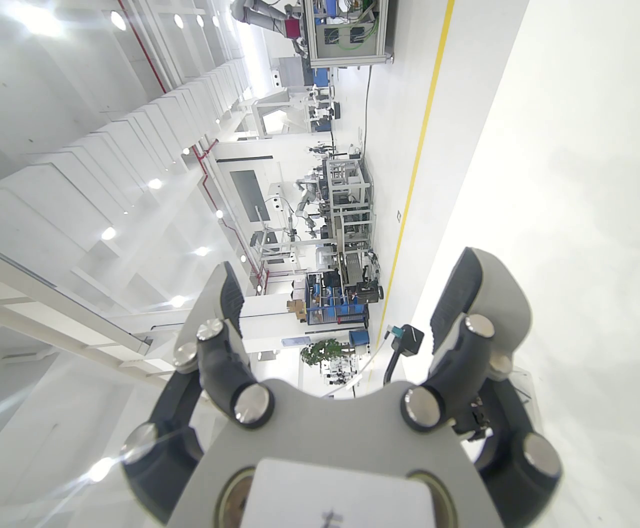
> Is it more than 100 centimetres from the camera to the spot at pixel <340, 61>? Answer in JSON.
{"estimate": true}
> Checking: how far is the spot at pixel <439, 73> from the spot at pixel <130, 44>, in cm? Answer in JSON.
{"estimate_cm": 528.3}
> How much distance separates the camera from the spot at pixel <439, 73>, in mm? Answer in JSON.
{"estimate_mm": 1665}
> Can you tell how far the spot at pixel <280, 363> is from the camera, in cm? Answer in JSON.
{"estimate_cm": 641.4}
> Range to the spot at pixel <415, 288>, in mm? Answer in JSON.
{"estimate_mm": 2562}
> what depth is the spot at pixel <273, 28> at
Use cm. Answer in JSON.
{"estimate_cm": 256.1}
